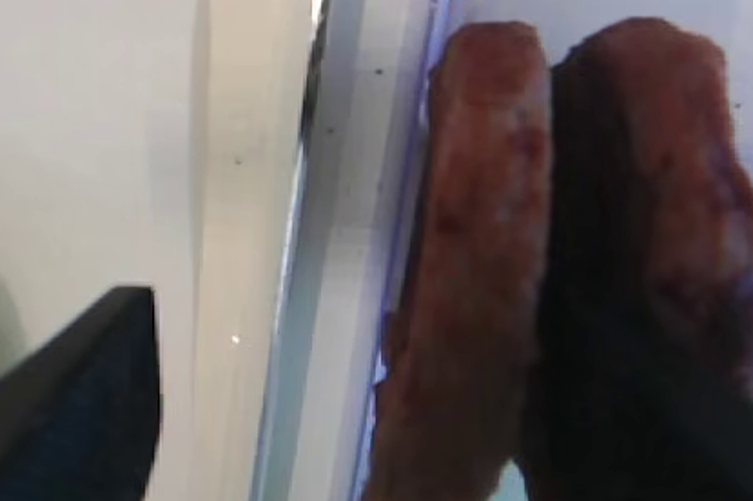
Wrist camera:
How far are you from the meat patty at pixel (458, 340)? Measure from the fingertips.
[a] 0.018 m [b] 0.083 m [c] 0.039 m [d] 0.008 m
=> [a]
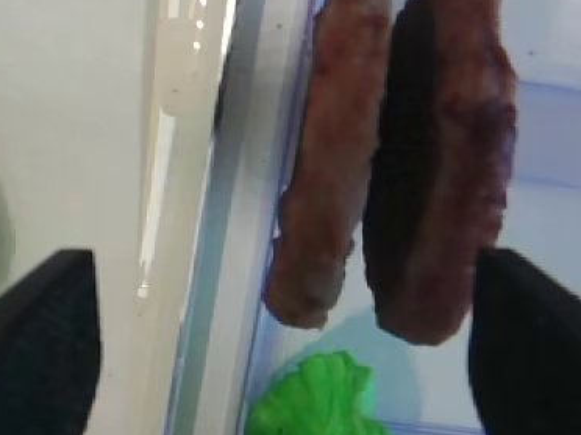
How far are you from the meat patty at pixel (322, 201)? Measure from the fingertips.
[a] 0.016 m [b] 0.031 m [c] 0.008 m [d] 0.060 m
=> [b]
